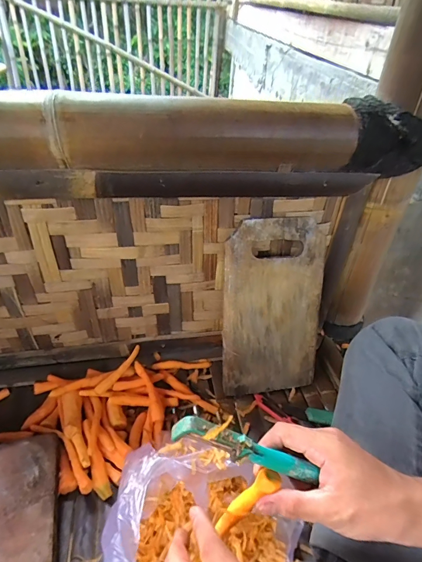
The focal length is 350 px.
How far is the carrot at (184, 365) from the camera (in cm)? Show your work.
Endpoints: (152, 365), (210, 364)
Physical size ≈ 10.4 cm
Size in the image = sqrt((210 - 152)^2 + (365 - 364)^2) = 58 px
Distance = focal length * physical size / size in the image = 350 * 10.4 / 58 = 62.8 cm
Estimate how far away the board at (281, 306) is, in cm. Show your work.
Endpoints: (276, 217), (270, 391)
Physical size ≈ 26.9 cm
Size in the image = sqrt((276 - 270)^2 + (391 - 217)^2) = 174 px
Distance = focal length * physical size / size in the image = 350 * 26.9 / 174 = 54.1 cm
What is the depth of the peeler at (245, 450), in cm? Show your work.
Endpoints: (172, 425), (319, 470)
Physical size ≈ 12.0 cm
Size in the image = sqrt((319 - 172)^2 + (470 - 425)^2) = 154 px
Distance = focal length * physical size / size in the image = 350 * 12.0 / 154 = 27.3 cm
